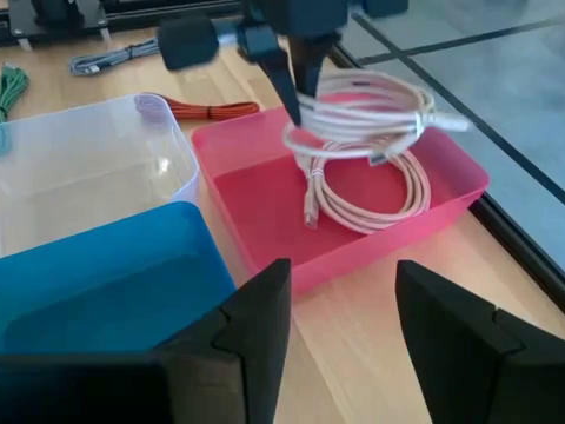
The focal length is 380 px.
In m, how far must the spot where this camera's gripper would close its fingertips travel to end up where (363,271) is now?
0.28

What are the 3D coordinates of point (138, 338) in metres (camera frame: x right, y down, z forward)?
(-0.119, 0.106, 0.327)

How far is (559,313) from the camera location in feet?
1.15

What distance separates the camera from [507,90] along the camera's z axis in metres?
2.08

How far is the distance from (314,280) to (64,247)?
20.8cm

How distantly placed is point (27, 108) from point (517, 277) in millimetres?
608

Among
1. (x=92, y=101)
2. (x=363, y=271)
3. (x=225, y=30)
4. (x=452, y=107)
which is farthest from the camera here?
(x=452, y=107)

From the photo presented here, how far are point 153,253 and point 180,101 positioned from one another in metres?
0.25

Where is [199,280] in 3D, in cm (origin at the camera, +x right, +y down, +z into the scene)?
(-7.6, 6.4, 36.2)

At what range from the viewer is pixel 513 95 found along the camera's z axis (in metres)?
2.04

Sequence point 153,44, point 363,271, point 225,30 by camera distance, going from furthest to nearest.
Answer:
point 153,44 > point 363,271 > point 225,30

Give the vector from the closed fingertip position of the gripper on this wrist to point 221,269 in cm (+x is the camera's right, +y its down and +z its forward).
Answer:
(-6.6, 2.7, 19.6)

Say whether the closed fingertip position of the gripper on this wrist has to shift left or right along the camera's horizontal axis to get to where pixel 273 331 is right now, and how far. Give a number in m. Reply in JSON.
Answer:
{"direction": "left", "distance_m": 0.021}

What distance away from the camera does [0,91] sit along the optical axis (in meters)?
0.50

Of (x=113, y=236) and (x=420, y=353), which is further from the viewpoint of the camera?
(x=113, y=236)

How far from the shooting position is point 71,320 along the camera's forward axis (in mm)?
335

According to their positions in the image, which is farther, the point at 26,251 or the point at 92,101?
the point at 92,101

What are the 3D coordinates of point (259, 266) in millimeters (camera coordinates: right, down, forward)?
(-21, 53, 372)

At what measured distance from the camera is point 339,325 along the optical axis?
0.34 metres

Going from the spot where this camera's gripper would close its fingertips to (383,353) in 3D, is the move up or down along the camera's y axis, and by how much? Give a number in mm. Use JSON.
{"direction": "down", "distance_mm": 105}

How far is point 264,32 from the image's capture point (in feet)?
0.91

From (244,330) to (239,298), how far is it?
0.046 feet

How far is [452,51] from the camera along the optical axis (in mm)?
2316

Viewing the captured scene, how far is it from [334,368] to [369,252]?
0.351ft

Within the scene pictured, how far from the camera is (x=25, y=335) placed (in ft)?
1.07

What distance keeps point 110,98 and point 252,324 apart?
1.759ft

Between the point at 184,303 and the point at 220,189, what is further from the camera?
the point at 220,189
